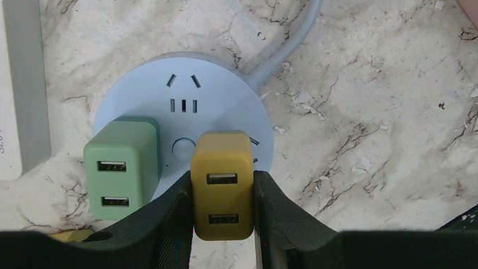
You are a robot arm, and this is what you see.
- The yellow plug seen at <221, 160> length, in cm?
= 4.7
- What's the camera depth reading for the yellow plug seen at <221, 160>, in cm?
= 12.4
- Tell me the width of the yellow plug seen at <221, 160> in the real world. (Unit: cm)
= 2.4
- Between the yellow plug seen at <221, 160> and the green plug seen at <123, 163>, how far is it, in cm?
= 4.9
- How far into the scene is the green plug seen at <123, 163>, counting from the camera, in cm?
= 14.1
